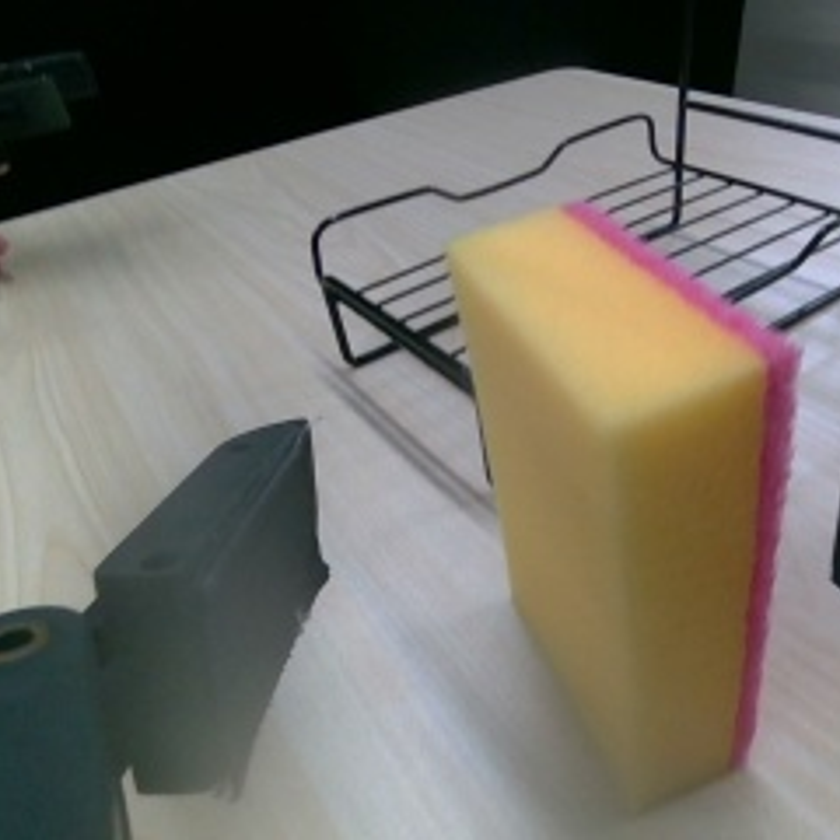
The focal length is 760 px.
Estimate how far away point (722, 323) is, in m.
0.11
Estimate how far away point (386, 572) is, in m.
0.23
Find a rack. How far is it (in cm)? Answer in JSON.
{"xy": [740, 232], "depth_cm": 38.8}
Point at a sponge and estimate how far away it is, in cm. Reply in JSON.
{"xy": [638, 376], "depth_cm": 10.4}
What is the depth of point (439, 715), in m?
0.19
